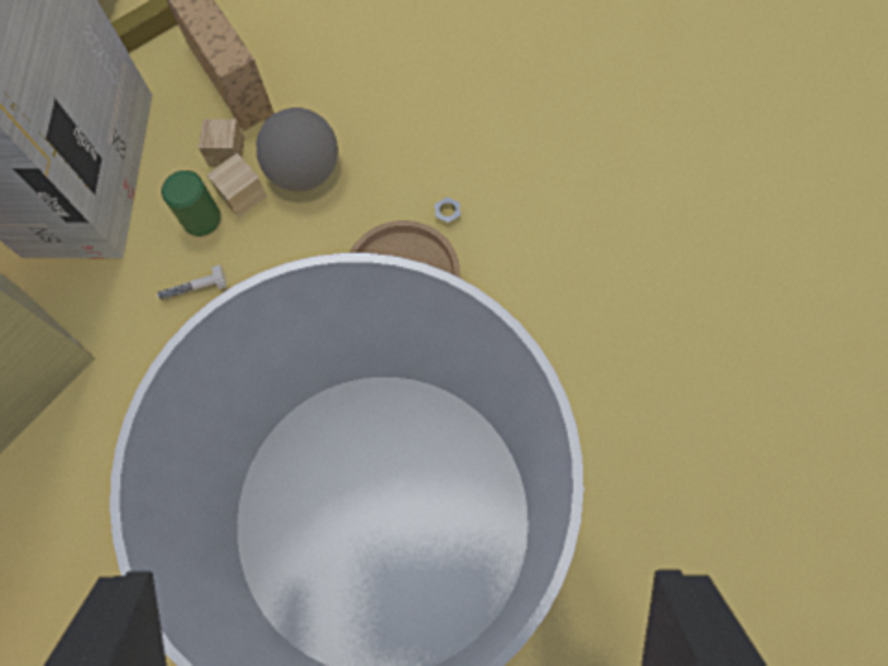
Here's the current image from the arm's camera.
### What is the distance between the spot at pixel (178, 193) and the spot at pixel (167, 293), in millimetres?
51

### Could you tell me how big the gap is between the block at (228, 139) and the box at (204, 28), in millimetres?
4

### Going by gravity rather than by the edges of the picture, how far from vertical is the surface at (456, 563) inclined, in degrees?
90

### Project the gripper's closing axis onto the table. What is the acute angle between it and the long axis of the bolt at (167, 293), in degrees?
17

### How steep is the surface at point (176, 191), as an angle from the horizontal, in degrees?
1

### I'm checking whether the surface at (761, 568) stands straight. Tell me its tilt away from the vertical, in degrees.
90

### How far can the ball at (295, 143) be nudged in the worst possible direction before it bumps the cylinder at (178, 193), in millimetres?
29

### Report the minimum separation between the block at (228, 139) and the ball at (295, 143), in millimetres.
15

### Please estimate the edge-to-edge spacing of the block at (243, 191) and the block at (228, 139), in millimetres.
5

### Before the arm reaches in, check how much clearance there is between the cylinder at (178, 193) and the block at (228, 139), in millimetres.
22

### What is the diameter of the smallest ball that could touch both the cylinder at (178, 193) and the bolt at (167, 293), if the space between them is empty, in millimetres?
23

